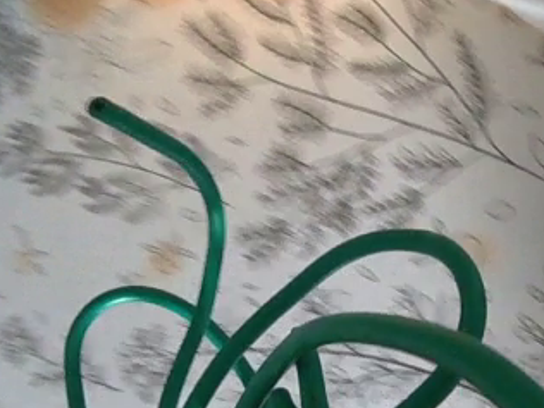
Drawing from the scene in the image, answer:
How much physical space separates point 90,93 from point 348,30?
9.7cm

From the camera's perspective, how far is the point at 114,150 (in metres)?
0.231

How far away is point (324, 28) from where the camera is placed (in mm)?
195

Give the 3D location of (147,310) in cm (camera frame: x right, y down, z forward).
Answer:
(-4.0, 3.4, 22.0)

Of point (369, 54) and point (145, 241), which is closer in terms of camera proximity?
point (369, 54)

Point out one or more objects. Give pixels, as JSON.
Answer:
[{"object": "green cable", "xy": [291, 324]}]

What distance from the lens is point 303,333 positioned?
7.9 cm

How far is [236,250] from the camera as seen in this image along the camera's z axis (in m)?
0.205

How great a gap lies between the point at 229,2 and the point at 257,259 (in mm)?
80

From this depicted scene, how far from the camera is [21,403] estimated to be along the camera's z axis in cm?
24.4

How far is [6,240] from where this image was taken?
9.98 inches

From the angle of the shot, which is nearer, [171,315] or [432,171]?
[432,171]

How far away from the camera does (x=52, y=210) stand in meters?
0.243

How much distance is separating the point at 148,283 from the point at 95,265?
0.077 feet

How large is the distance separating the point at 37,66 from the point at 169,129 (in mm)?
66

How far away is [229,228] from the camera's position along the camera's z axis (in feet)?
0.677

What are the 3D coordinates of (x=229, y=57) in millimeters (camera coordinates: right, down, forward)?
(-13, -45, 211)
